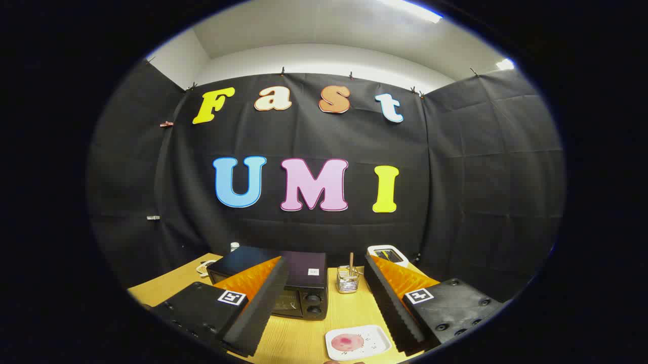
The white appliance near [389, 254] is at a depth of 56.8cm.
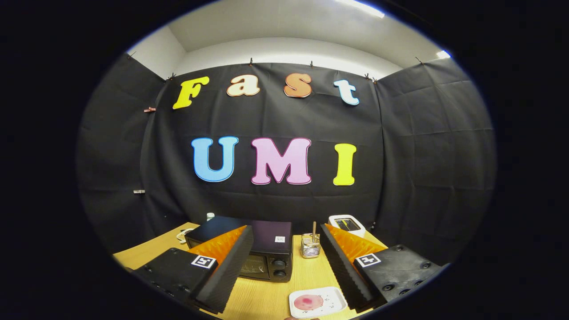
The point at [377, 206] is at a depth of 91.9cm.
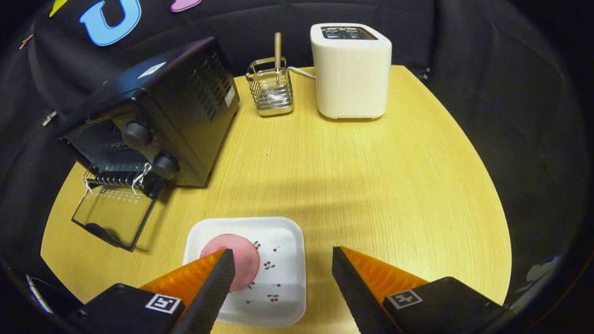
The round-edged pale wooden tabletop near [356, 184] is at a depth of 27.5cm.
